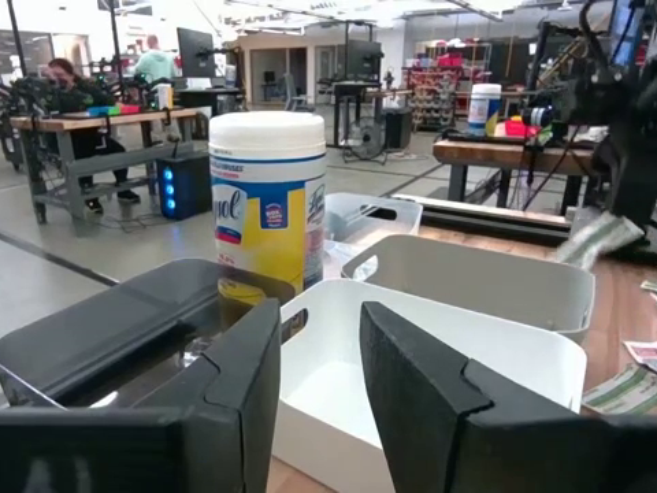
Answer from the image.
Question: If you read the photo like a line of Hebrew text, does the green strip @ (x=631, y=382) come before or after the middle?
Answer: before

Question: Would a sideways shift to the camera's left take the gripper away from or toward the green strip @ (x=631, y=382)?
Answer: away from

